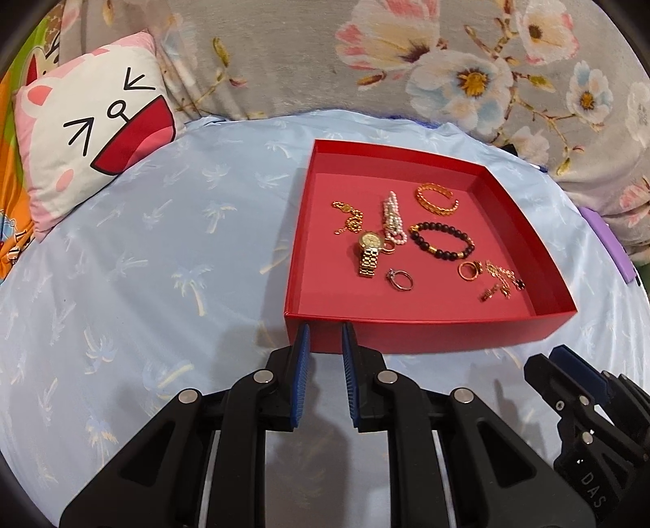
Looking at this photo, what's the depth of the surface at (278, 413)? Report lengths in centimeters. Depth: 6.5 cm.
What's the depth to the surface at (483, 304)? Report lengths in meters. Roughly 0.192 m.
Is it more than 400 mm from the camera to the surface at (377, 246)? No
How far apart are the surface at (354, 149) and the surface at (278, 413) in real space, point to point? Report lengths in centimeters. About 28.4 cm, straight-line.
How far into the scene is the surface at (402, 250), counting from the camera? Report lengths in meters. About 0.228 m from the camera.
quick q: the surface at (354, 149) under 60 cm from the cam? Yes
